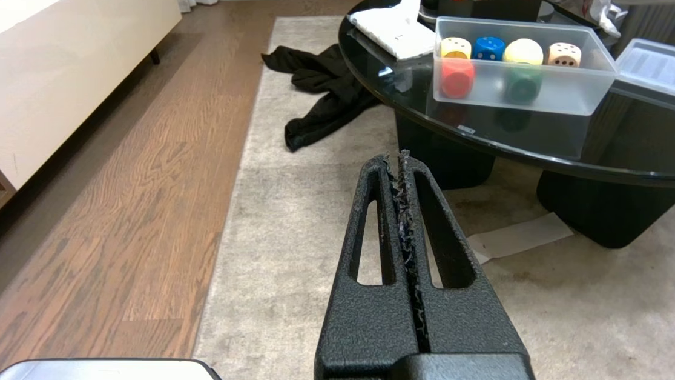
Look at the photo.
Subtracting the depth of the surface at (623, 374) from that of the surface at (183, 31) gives 1.2 m.
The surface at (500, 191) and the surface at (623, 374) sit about 0.5 m from each other.
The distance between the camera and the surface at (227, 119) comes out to 1.3 m.
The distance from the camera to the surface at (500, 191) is 1.0 m.
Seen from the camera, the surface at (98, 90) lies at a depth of 1.2 m.
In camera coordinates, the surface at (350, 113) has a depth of 1.3 m.
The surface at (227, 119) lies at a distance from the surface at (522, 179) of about 0.9 m.
